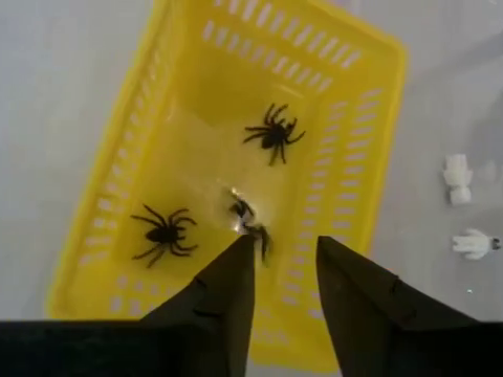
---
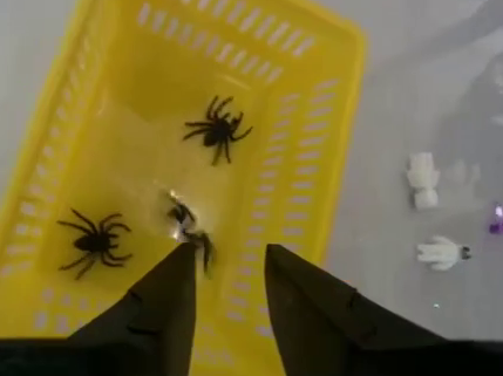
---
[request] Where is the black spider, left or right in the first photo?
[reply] left
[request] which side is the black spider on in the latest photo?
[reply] left
